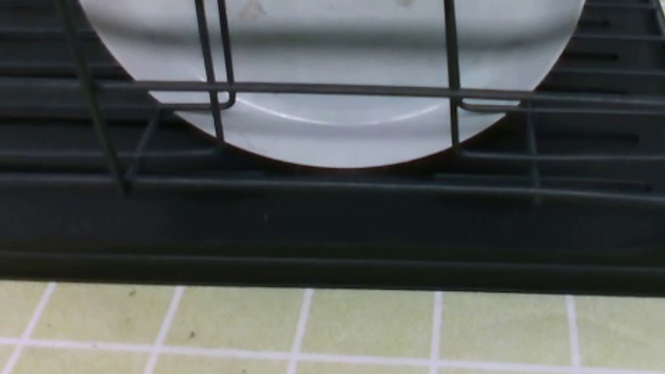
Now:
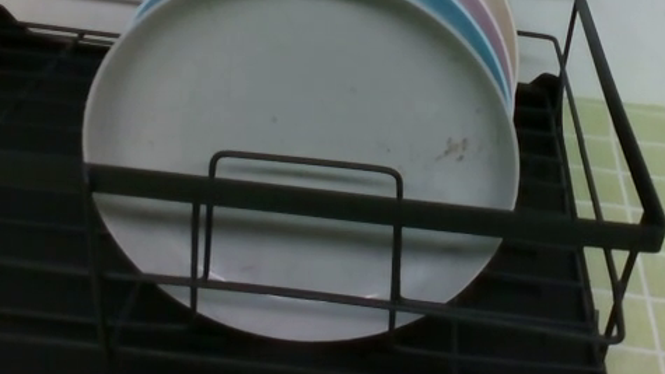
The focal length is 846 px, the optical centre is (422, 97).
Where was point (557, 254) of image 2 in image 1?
[645, 47]
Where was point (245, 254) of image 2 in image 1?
[276, 73]
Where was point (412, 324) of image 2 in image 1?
[480, 135]
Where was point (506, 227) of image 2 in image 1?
out of view
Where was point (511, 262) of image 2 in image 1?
[589, 64]
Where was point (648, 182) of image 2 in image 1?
out of view
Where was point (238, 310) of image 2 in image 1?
[277, 138]
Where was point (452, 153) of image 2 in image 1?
out of view
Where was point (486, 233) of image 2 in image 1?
out of view
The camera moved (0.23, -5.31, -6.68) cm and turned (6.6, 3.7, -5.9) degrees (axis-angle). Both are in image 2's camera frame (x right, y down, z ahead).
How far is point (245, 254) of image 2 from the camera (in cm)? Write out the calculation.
In image 1: (276, 73)
Lens distortion: small
Without the rotation = (276, 73) rotated by (-6.6, -3.7, 5.9) degrees = (217, 153)
Parallax in y = 153 - 254 = -101 px
Pixels from centre = 153 - 97 = 56 px
Depth = (focal length · move down - pixels from centre · move ahead) / parallax = (846 · (-5.31) - 56 · (-6.68)) / (-101) = (-4492.26 - (-374.08)) / (-101) = -4118.18 / (-101) = 40.8 cm
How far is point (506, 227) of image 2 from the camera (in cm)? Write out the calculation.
In image 1: out of view, so can't triangulate
Depth ≈ 31.1 cm
